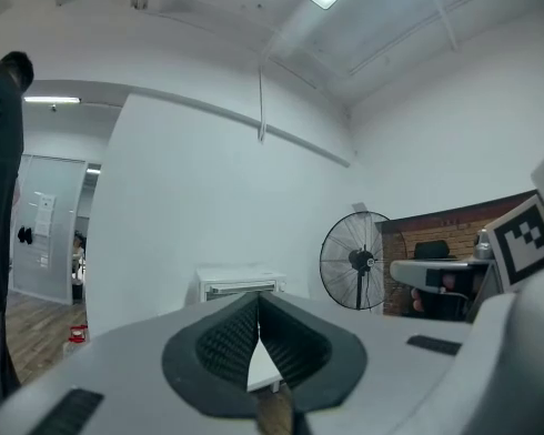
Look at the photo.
Of the toaster oven at pixel <237, 284> and the spot at pixel <400, 233>, which is a longer way from the camera?
Answer:
spot at pixel <400, 233>
Of the spot at pixel <116, 115> and the spot at pixel <324, 72>, which is a longer way from the camera?
Answer:
spot at pixel <324, 72>
Of the spot at pixel <349, 169> and the spot at pixel <295, 244>, which is a longer way from the camera?
Answer:
spot at pixel <349, 169>
Of the spot at pixel <261, 114> and the spot at pixel <345, 81>, which is a longer way from the camera?
Answer:
spot at pixel <345, 81>
Give an estimate of the distance between the spot at pixel <345, 81> and the toaster oven at pixel <237, 284>. I need it in m.
Answer:
2.4
